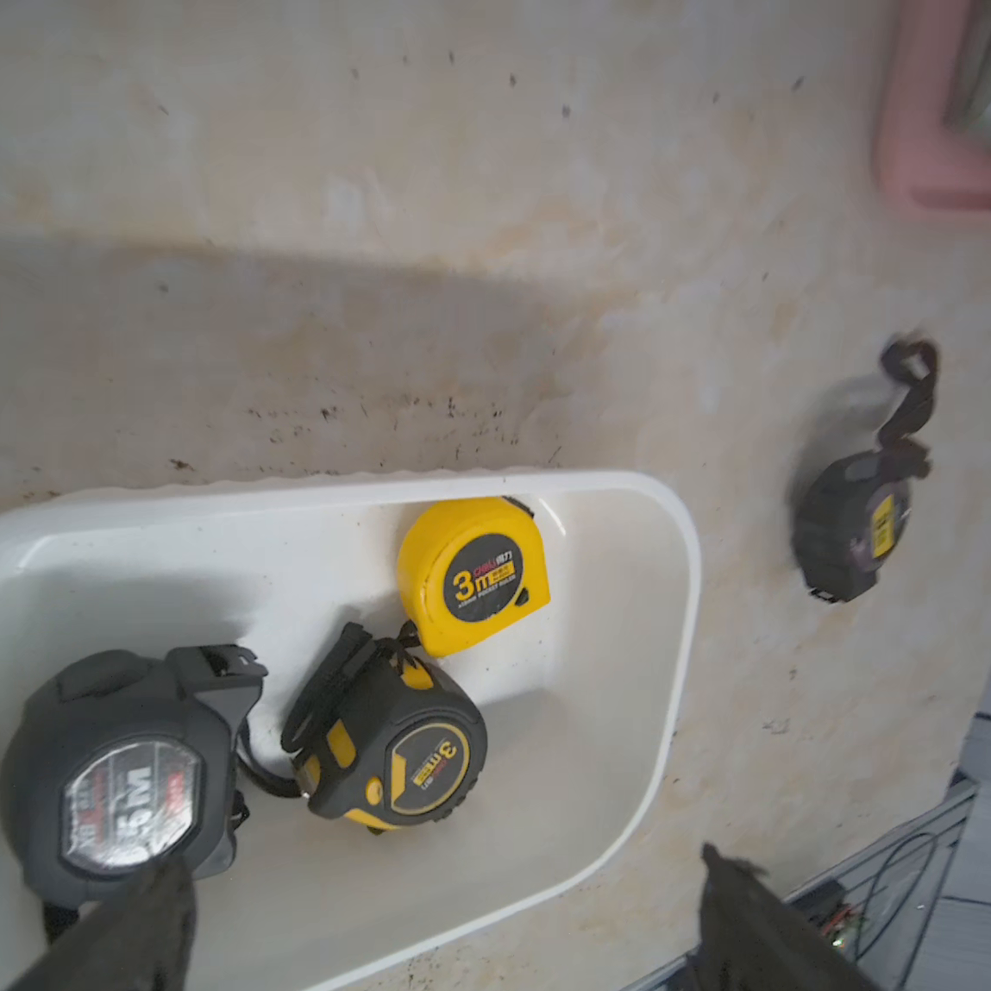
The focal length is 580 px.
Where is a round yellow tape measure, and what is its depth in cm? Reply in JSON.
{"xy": [474, 555], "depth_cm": 21.2}
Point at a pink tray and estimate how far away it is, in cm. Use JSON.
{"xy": [940, 174], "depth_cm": 27.8}
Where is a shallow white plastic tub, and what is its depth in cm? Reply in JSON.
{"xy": [250, 566], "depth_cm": 20.8}
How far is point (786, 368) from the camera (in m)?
0.29
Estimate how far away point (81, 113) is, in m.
0.15
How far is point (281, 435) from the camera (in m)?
0.20
